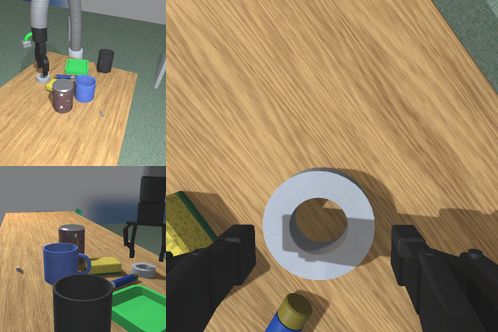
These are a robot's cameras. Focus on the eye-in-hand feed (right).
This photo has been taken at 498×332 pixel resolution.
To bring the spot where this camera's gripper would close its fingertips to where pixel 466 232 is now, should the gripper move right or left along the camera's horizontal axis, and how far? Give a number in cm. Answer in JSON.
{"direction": "right", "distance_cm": 8.6}

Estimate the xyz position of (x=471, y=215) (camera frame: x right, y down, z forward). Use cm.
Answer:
(8.5, 3.0, 16.5)

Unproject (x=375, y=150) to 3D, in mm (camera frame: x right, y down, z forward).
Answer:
(26, -10, 164)

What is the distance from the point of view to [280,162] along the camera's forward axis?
0.548ft

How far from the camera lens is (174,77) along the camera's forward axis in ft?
0.541

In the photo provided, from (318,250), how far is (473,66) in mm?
138

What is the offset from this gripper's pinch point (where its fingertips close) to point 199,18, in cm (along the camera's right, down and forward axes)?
(-7.1, -12.0, 3.3)

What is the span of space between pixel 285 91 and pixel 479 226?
142 mm

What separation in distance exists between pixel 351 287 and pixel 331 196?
0.066m

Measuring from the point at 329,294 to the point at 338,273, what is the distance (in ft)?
0.101

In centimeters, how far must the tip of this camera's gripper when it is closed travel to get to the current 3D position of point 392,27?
12.4

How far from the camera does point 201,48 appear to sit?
6.39 inches

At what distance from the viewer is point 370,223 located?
5.86 inches

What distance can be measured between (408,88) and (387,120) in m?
0.022

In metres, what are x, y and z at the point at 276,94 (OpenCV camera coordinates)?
(-0.032, -0.042, 0.163)

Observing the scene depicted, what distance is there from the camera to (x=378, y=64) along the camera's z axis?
0.520 feet

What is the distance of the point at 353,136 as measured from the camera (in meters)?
0.163

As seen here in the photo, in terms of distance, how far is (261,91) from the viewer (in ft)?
0.536

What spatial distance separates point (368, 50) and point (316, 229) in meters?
0.110

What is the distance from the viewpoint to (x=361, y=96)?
16.1 centimetres

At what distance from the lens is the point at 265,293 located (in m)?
0.176
